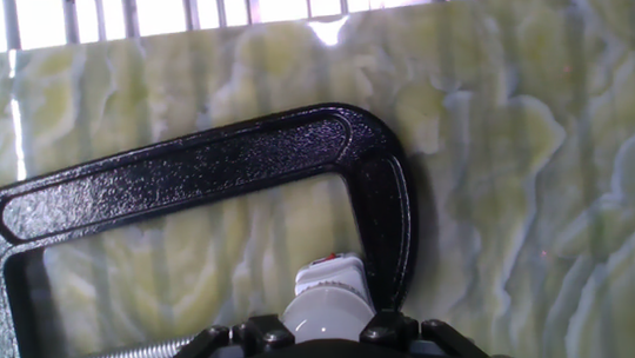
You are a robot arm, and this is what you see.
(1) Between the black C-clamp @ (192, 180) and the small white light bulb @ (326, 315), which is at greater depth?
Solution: The black C-clamp is more distant.
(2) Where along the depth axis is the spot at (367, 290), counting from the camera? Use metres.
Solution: Depth: 0.312 metres.
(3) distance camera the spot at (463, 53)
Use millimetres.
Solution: Maybe 332 millimetres.
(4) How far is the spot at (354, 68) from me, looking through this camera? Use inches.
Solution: Roughly 13.3 inches.
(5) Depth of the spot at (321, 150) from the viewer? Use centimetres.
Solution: The depth is 32.7 centimetres.
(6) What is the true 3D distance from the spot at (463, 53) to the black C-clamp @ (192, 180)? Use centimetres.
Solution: Roughly 18.8 centimetres in a straight line.
